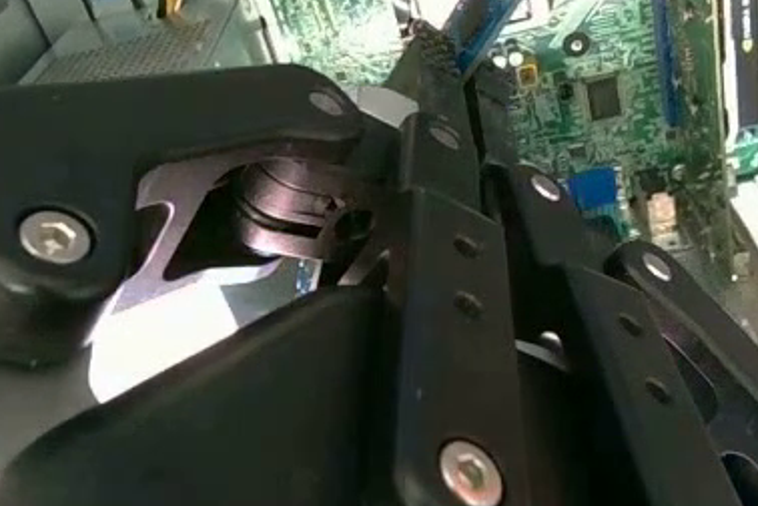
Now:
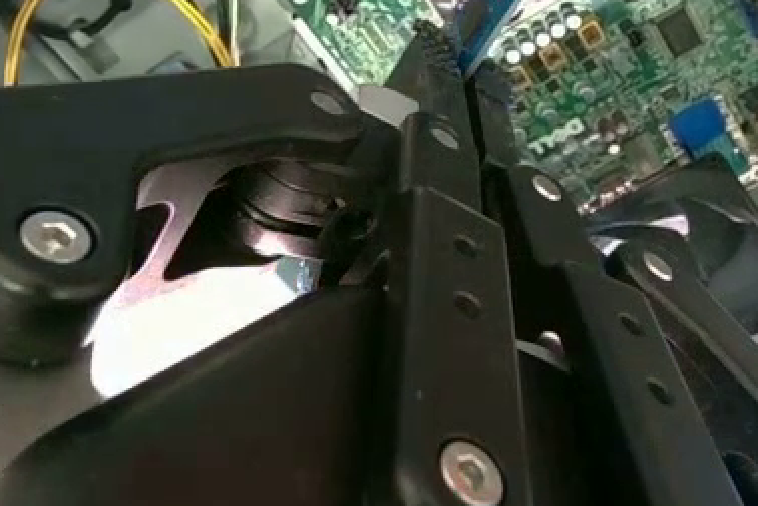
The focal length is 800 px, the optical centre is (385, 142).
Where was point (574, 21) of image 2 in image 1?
[516, 58]
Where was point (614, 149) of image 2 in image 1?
hidden
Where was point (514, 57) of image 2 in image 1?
hidden
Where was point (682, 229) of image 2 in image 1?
hidden
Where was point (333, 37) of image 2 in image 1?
out of view
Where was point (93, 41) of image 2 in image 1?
out of view
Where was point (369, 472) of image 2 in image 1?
on the gripper
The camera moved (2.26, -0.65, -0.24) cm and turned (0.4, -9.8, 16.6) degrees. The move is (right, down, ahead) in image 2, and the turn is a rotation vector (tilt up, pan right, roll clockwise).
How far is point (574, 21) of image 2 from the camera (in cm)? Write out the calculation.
Match in image 1: (516, 58)
Lens distortion: small
Corrected for the turn = (516, 58) rotated by (-0.4, 9.8, -16.6) degrees = (629, 5)
Disparity in x = 629 - 574 = 55 px
Pixels from centre = 629 - 385 = 244 px
Depth = (focal length · move right - pixels from centre · move ahead) / disparity = (800 · 2.26 - 244 · (-0.24)) / 55 = (1808 - (-58.56)) / 55 = 1866.56 / 55 = 33.9 cm
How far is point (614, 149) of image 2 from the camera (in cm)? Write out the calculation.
Match in image 1: hidden, so can't triangulate
Depth ≈ 37.2 cm
